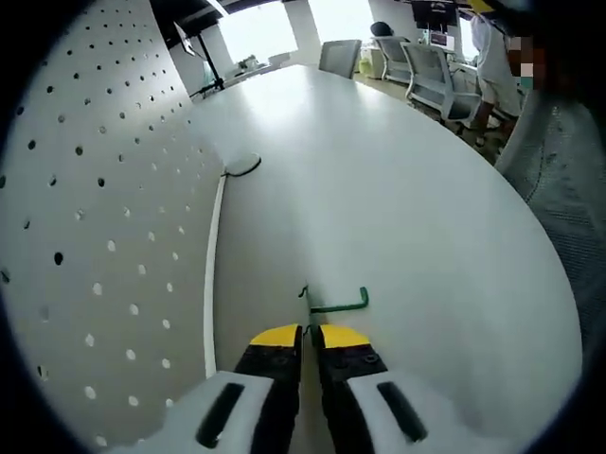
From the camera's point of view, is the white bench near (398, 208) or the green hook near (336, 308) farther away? white bench
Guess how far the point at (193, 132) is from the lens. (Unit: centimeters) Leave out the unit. 18.9
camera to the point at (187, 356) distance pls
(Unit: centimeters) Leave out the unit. 9.6
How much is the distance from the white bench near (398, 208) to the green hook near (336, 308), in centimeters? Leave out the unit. 10.2
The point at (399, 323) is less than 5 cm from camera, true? No.
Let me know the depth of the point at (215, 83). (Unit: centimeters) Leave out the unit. 132.4
